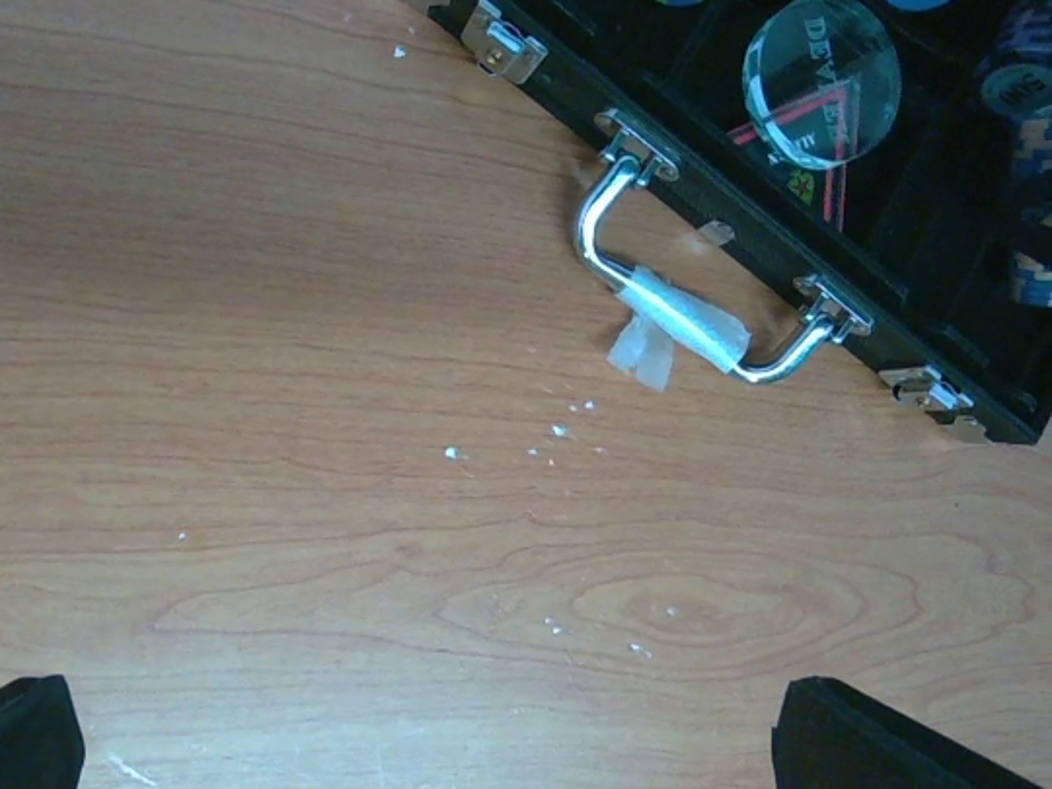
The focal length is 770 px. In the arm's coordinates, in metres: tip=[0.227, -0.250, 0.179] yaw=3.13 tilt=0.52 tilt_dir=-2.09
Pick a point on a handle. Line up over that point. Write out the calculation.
Handle: pixel (828, 320)
Spot straight below the gripper: (293, 562)
Offset right in the image ~ 0.189 m
Offset up in the image ~ 0.086 m
Image right, in the arm's axes = (cos(yaw), sin(yaw)) = (cos(3.13), sin(3.13)) = (-1.000, 0.012)
Image up, in the arm's axes = (-sin(yaw), cos(yaw)) = (-0.012, -1.000)
Move = offset right * image right + offset up * image up = 0.189 * (-1.000, 0.012) + 0.086 * (-0.012, -1.000) = (-0.190, -0.084) m
Target = tip + move = (0.227, -0.250) + (-0.190, -0.084) = (0.037, -0.334) m
Length of the move = sqrt((-0.190)**2 + (-0.084)**2) = 0.208 m
Already lined up (within 0.02 m)? 0.208 >= 0.02, so no
